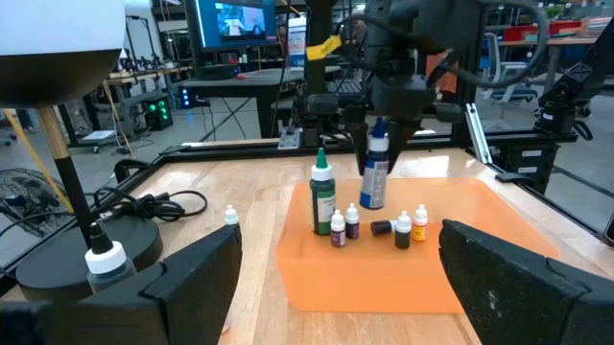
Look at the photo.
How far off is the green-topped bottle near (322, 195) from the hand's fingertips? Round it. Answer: Around 0.30 metres to the green-topped bottle near (322, 195).
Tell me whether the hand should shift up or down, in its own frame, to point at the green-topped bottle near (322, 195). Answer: The gripper should go down.
